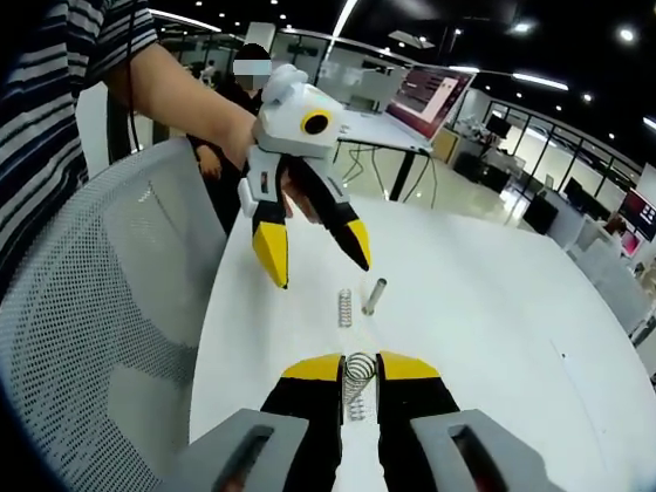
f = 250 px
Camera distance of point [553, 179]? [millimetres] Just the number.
3136
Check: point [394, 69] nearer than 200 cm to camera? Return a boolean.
False
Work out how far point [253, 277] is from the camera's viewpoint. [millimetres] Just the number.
324
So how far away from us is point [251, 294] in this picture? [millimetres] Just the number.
300
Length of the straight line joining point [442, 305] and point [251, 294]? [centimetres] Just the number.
28
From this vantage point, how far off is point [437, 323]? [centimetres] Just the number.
32
